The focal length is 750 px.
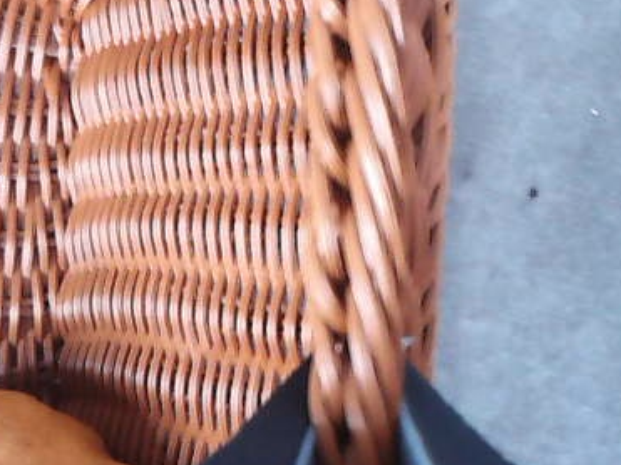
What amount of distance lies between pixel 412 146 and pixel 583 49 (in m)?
0.166

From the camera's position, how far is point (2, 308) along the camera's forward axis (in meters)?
0.240

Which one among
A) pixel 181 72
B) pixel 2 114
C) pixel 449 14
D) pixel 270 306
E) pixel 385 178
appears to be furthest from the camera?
pixel 2 114

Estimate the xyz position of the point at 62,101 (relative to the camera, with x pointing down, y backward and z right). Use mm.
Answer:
(-43, -255, -81)

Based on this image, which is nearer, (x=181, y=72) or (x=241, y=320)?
(x=241, y=320)

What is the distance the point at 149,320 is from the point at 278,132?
0.065 m

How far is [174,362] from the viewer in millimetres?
203

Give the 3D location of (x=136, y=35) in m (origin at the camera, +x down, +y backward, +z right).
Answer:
(-0.060, -0.235, -0.053)

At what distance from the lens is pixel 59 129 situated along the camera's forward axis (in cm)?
25.4

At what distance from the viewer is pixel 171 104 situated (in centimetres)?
22.0

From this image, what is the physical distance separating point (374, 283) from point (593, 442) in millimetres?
156

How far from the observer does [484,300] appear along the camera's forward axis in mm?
248

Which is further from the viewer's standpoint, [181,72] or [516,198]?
[516,198]

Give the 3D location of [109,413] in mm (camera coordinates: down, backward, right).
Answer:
(51, -219, -56)

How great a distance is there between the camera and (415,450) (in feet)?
0.321

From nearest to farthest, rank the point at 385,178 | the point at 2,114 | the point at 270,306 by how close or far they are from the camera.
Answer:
the point at 385,178 < the point at 270,306 < the point at 2,114

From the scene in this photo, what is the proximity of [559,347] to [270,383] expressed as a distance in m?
0.103

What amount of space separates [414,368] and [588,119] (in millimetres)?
155

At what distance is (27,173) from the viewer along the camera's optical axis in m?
0.249

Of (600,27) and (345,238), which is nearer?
(345,238)

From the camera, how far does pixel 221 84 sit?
0.208 metres

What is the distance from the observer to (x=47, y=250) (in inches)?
9.86

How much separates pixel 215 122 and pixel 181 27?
35 millimetres
